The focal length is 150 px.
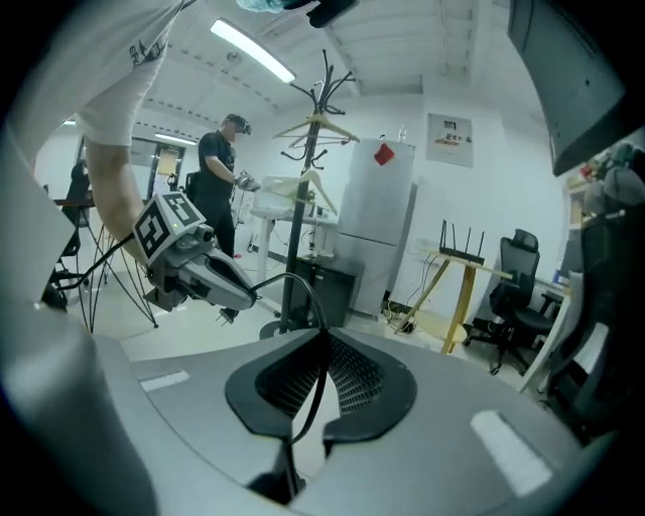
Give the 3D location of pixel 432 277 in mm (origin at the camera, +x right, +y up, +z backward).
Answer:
(1030, -214, -1253)

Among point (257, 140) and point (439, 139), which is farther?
point (257, 140)

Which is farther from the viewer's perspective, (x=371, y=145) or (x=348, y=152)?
(x=348, y=152)

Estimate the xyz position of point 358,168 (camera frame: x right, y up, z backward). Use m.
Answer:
(0.278, 0.704, -1.125)

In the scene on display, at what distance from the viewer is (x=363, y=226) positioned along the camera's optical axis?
3.866ft

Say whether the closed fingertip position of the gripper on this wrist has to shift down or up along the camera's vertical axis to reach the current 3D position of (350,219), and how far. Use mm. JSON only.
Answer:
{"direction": "up", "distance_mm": 346}

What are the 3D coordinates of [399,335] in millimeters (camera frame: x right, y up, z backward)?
(615, -654, -1082)

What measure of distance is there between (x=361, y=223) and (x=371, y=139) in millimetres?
716

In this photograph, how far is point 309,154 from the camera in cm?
68.1

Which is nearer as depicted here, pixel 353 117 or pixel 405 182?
pixel 405 182

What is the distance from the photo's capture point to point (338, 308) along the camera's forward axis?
90.7 centimetres

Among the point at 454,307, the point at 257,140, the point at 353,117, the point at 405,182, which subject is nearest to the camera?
the point at 405,182

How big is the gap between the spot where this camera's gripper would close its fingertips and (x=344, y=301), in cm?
82.1

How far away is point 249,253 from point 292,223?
7.570 feet

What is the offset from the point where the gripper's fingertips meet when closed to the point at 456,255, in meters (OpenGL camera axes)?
(0.746, 0.051, -0.588)

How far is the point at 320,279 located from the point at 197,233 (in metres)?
0.770

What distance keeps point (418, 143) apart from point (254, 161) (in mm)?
2900

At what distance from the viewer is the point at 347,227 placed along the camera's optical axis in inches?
48.12

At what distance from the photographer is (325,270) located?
35.17 inches

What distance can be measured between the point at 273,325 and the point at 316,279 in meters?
0.441

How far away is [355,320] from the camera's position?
121.4 centimetres

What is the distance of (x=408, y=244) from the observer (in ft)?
4.403

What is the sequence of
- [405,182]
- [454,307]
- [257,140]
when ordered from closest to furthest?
1. [405,182]
2. [454,307]
3. [257,140]

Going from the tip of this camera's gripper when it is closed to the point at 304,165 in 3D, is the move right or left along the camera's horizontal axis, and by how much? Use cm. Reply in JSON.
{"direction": "left", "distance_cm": 9.0}

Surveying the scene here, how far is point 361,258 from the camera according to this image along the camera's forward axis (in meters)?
1.215

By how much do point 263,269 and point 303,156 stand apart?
84.5cm

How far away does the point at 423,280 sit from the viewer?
1298 millimetres
